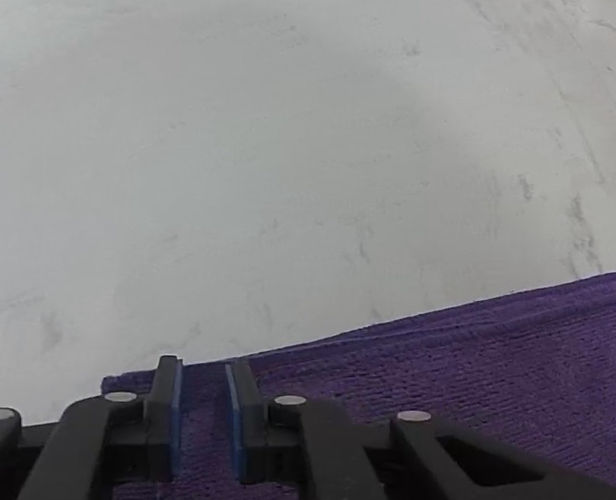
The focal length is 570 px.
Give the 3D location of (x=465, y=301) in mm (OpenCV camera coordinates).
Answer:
(62, 20, 215)

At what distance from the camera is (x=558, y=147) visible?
27.4 centimetres

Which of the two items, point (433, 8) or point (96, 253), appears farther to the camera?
point (433, 8)

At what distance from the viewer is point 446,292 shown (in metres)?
0.214

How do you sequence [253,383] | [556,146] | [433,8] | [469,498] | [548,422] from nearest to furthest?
[469,498]
[253,383]
[548,422]
[556,146]
[433,8]

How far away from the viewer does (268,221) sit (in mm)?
213

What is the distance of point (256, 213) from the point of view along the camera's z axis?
0.699 ft

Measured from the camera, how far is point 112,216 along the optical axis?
199mm

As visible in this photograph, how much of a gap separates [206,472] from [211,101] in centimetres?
15.5

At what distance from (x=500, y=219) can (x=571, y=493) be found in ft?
0.595

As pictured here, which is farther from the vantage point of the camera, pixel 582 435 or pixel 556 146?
pixel 556 146

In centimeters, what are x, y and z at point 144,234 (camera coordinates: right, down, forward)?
(-5.9, -0.6, 19.8)

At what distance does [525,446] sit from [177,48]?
0.733ft

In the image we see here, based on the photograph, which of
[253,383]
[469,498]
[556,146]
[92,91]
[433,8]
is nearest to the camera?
[469,498]

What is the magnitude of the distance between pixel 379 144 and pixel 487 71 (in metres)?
0.099

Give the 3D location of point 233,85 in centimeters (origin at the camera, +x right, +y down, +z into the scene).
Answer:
(-3.2, -7.4, 24.5)

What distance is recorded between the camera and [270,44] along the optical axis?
0.265m

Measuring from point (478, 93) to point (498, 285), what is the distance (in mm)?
112

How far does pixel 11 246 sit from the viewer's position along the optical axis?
184 mm

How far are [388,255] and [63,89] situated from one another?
0.507 feet

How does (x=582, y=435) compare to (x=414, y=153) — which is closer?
(x=582, y=435)

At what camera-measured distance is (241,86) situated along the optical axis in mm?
246

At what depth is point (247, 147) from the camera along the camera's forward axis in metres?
0.228
